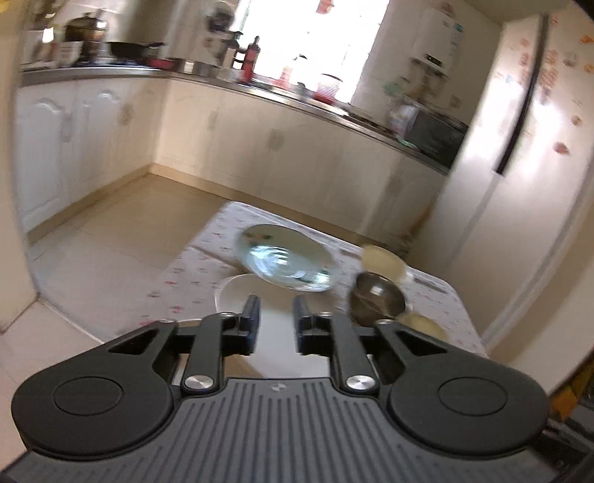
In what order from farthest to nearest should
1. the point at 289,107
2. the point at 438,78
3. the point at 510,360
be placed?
the point at 438,78
the point at 289,107
the point at 510,360

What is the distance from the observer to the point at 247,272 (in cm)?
36.8

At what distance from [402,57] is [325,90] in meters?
0.649

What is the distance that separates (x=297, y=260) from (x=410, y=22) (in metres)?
2.086

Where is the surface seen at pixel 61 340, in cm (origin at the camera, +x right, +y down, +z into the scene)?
(-70.1, 29.6, 62.5)

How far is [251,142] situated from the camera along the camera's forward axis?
1.496 m

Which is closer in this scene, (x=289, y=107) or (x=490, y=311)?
(x=490, y=311)

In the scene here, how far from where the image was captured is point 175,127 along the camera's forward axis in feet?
4.931

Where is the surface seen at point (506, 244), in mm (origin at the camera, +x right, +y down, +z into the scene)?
(647, -4, 634)

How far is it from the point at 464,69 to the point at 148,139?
7.439 feet

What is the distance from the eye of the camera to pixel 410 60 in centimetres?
153.4

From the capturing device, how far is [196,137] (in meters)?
1.518

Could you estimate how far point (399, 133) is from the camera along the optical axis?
1543 millimetres

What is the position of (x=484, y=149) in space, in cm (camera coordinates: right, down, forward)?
(78.4, -37.7, 85.3)

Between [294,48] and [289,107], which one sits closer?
[289,107]

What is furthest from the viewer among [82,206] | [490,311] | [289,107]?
[289,107]

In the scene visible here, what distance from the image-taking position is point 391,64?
1.581 m

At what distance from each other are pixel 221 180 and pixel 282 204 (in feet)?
1.305

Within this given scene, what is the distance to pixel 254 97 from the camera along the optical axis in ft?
4.510

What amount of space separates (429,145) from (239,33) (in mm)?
1463

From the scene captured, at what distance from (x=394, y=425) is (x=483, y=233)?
959 millimetres

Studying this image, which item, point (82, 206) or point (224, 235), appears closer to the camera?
point (224, 235)

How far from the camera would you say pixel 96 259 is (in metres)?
0.933
